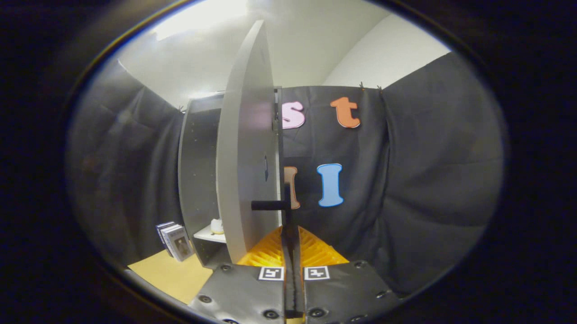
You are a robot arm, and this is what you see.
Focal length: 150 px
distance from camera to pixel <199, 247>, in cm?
41.9 cm.

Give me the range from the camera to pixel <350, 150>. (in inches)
Somewhere near 34.0 in.

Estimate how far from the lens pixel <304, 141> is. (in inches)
33.9 in from the camera.

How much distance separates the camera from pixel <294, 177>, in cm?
Estimated at 84.7 cm.

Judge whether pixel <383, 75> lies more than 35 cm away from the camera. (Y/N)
Y

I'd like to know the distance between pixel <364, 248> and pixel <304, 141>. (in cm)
My estimate is 100.8 cm.

